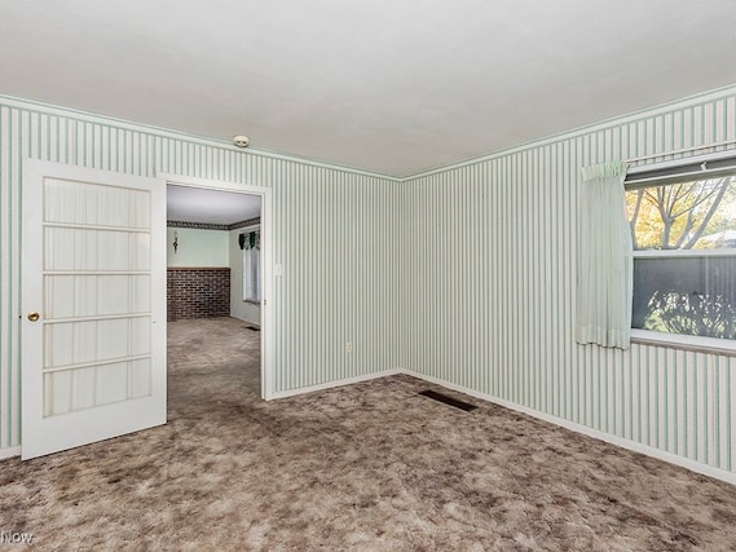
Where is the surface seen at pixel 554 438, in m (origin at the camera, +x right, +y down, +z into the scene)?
(1.47, 1.28, 3.12)

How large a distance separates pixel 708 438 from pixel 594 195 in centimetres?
184

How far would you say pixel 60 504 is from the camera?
2.27 m

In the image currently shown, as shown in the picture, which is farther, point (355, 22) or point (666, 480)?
point (666, 480)

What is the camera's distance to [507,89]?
2.58 meters

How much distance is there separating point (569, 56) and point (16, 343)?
13.2 feet

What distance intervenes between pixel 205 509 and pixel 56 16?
2570mm

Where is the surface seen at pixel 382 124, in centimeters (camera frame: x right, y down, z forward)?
(12, -122, 323)

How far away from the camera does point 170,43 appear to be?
209 cm

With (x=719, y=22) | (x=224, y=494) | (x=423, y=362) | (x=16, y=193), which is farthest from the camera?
(x=423, y=362)

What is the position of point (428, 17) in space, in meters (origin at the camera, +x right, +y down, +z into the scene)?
(0.29, -1.21, 1.87)

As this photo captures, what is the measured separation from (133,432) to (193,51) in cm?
283

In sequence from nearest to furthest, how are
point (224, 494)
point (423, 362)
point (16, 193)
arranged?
point (224, 494) < point (16, 193) < point (423, 362)

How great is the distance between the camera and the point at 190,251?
33.0 ft

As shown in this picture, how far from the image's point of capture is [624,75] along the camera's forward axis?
7.78ft

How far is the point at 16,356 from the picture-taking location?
9.40 ft

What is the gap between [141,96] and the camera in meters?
2.74

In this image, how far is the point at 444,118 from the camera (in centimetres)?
307

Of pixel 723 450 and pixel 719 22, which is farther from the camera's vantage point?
pixel 723 450

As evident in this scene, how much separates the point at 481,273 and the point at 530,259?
569 mm

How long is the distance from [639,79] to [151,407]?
166 inches

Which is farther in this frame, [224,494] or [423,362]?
[423,362]

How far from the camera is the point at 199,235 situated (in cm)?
1019
